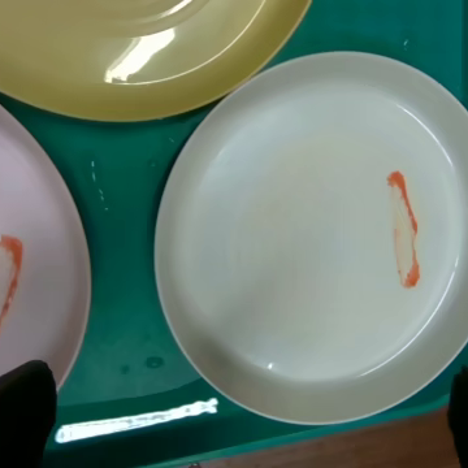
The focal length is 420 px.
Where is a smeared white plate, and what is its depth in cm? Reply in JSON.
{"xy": [324, 320], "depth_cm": 23.3}
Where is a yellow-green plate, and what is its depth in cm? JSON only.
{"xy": [118, 60], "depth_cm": 18.6}
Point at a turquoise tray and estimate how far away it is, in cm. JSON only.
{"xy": [134, 381], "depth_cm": 21.7}
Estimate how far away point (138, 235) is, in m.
0.206
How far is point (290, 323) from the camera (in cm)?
22.8
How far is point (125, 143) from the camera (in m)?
0.198
